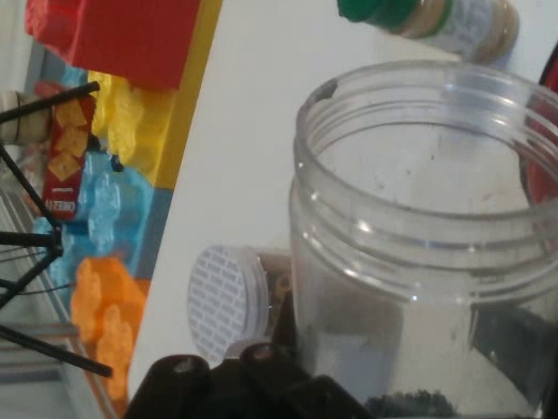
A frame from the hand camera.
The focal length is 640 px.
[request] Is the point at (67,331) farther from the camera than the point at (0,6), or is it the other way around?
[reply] The point at (0,6).
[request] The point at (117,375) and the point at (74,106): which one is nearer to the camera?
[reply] The point at (117,375).
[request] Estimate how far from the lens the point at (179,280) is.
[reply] 0.643m.
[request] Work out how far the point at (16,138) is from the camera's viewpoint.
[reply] 1.020m.
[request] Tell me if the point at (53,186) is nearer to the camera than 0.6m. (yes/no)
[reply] No.
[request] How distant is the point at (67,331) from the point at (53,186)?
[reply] 0.236m.
